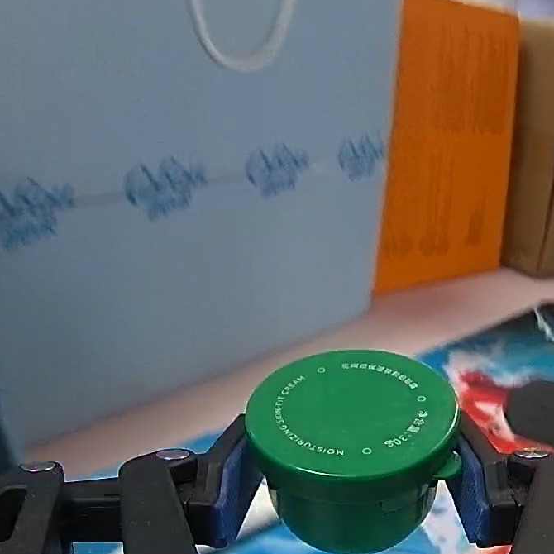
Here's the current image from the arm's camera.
Input: Tell me the distance from the viewpoint to the green jar near (353, 436). No need to be exact.
Output: 12 cm
Input: Is the green jar near (353, 436) more than 5.8 cm in width? Yes or no?
Output: no
